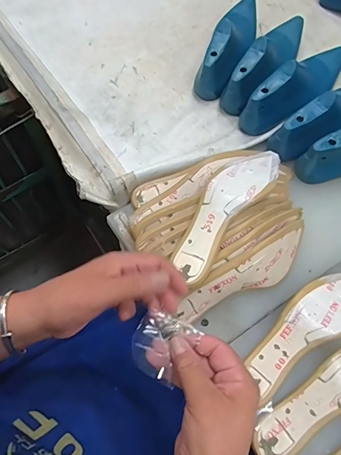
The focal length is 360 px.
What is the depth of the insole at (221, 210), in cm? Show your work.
Endpoints: (270, 151), (181, 273)
Real size: about 19.8 cm
Size in the image = sqrt((270 - 181)^2 + (273 - 151)^2) = 151 px
Distance = focal length * real size / size in the image = 360 * 19.8 / 151 = 47.2 cm
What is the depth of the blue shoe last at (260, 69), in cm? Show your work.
Endpoints: (303, 19), (220, 105)
Real size: about 20.8 cm
Size in the image = sqrt((303 - 220)^2 + (105 - 19)^2) = 120 px
Distance = focal length * real size / size in the image = 360 * 20.8 / 120 = 62.4 cm
